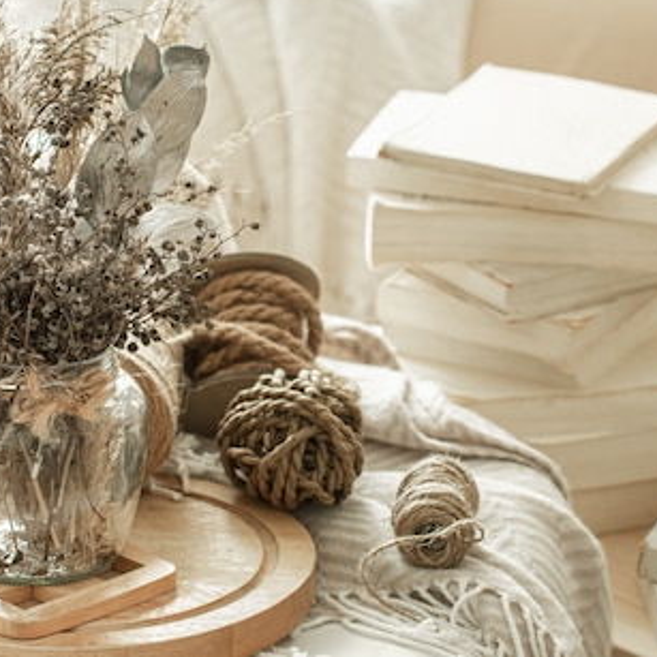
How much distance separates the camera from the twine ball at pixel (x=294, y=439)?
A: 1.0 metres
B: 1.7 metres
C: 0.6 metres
B
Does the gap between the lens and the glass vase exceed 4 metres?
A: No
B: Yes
A
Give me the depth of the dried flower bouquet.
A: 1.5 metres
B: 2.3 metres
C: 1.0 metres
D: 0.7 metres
A
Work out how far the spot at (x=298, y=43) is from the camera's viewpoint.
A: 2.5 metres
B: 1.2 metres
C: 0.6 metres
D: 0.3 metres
A
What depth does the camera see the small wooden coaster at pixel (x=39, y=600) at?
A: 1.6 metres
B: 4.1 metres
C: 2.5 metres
A
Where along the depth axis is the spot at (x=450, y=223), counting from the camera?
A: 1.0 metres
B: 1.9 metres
B
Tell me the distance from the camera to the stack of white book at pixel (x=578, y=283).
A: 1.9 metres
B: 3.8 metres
A
